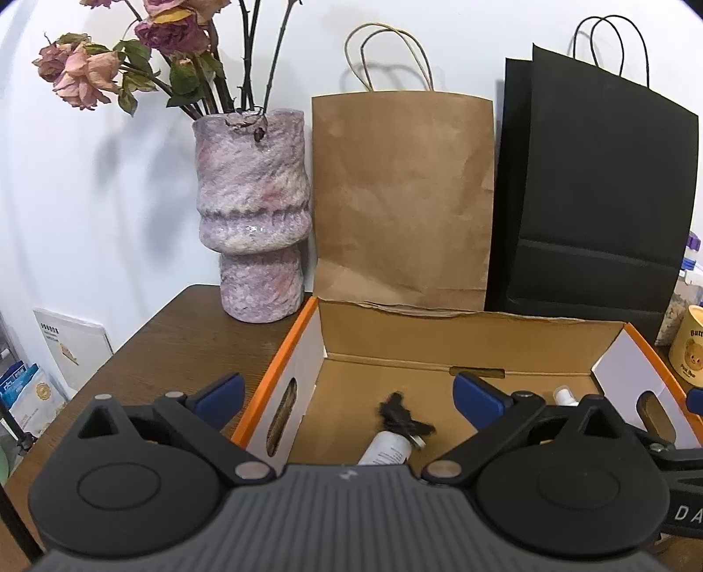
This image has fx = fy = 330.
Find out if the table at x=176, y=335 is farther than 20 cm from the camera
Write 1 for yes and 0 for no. 1
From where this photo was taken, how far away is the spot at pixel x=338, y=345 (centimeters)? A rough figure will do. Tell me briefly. Close to 32 cm.
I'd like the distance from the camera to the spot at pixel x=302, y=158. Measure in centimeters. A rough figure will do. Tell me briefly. Roughly 33 cm.
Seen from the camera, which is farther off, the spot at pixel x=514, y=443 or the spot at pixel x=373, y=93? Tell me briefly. Farther: the spot at pixel x=373, y=93
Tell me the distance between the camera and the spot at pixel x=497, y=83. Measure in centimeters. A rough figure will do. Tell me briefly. I'd say 31 cm.
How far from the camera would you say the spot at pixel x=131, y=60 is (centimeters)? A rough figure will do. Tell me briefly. Maybe 23 cm.
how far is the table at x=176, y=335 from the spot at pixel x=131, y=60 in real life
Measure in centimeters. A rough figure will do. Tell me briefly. ~34 cm
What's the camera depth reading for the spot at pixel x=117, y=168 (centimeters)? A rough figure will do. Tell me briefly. 44 cm from the camera.
